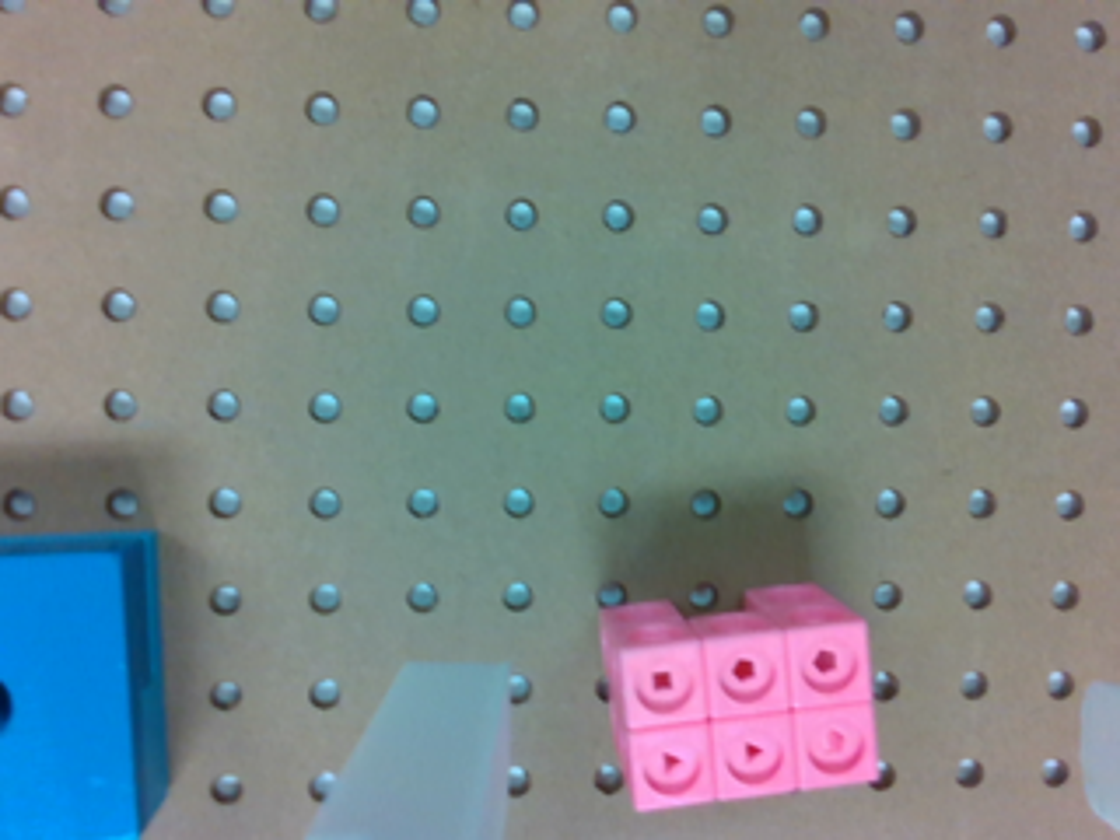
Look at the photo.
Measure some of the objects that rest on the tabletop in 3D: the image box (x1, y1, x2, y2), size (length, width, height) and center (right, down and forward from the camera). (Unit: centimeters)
1. pink toy block: [746, 584, 872, 710]; [2.1, 1.9, 3.7]; [5.7, 5.2, 25.7] cm

